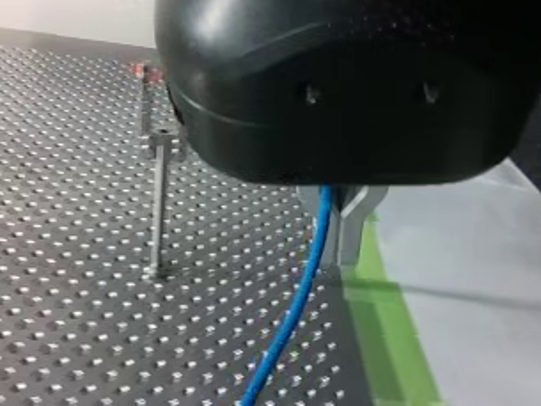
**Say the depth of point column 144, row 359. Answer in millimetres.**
357 millimetres from the camera.

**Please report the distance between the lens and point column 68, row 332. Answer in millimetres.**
That's 365 millimetres.

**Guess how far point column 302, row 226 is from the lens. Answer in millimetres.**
Close to 502 millimetres.

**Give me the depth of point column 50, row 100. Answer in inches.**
Somewhere near 24.4 inches.

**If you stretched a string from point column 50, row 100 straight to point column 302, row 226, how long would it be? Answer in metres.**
0.327 metres

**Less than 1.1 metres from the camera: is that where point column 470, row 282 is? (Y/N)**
Y

